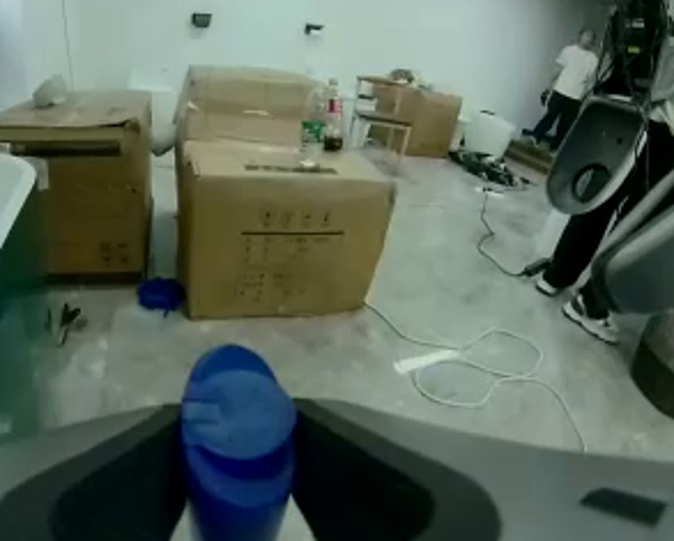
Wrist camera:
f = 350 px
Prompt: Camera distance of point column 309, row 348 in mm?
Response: roughly 996 mm

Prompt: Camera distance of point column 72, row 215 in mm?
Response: roughly 758 mm

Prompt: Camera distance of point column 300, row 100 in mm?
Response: roughly 1156 mm

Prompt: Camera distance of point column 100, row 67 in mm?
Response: roughly 2273 mm

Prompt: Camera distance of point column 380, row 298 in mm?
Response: roughly 1286 mm

